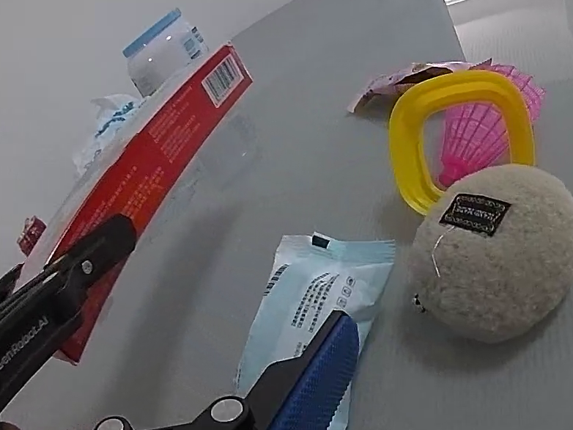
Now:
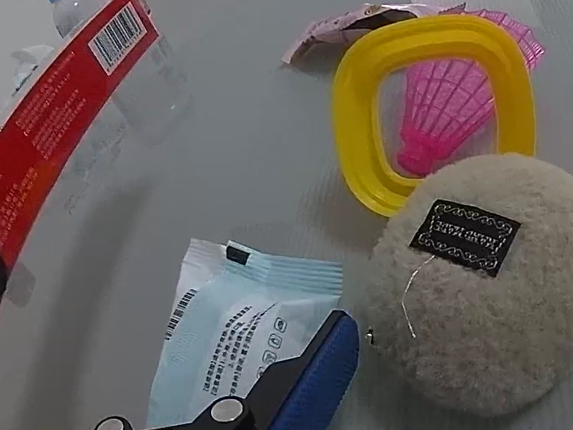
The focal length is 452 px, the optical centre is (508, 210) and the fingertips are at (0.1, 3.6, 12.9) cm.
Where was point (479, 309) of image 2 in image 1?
[480, 256]
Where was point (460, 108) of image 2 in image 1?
[483, 139]
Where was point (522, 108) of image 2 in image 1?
[524, 135]
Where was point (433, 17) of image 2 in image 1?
[463, 72]
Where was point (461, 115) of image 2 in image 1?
[484, 144]
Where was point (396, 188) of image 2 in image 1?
[436, 198]
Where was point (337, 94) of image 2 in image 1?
[391, 132]
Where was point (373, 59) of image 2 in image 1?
[418, 105]
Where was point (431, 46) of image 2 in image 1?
[460, 94]
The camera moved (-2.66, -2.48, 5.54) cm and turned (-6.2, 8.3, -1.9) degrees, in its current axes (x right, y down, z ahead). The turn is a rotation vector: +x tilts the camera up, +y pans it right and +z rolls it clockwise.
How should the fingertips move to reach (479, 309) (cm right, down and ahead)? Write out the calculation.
Same point in image 1: (480, 256)
Lens distortion: small
Corrected for the turn = (480, 256) rotated by (6.2, -8.3, 1.9) degrees = (413, 205)
Shift in y = 205 − 309 = -104 px
Pixels from centre = 205 − 210 = -5 px
Depth = (focal length × move down − pixels from centre × move ahead) / shift = (452 × (-2.48) − (-5) × 5.54) / (-104) = (-1120.96 − (-27.7)) / (-104) = -1093.26 / (-104) = 10.5 cm
Right of the camera = (x − centre x) × depth / focal length = (479 − 508) × 10.5 / 452 = -0.7 cm
Down from the camera = (y − centre y) × depth / focal length = (309 − 210) × 10.5 / 452 = 2.3 cm
Offset = (right, down, depth) − fingertips = (-0.7, 2.3, 10.5) − (0.1, 3.6, 12.9) = (-0.8, -1.3, -2.4) cm
Between the fingers? no
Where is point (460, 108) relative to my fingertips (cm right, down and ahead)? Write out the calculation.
Same point in image 1: (483, 139)
Lens distortion: small
Corrected for the turn = (483, 139) rotated by (6.2, -8.3, 1.9) degrees = (418, 84)
Shift in x = 418 − 460 = -42 px
Pixels from centre = 418 − 508 = -90 px
Depth = (focal length × move right − pixels from centre × move ahead) / shift = (452 × (-2.66) − (-90) × 5.54) / (-42) = (-1202.32 − (-498.6)) / (-42) = -703.72 / (-42) = 16.8 cm
Right of the camera = (x − centre x) × depth / focal length = (460 − 508) × 16.8 / 452 = -1.8 cm
Down from the camera = (y − centre y) × depth / focal length = (108 − 210) × 16.8 / 452 = -3.8 cm
Offset = (right, down, depth) − fingertips = (-1.8, -3.8, 16.8) − (0.1, 3.6, 12.9) = (-1.9, -7.4, 3.9) cm
Between the fingers? no
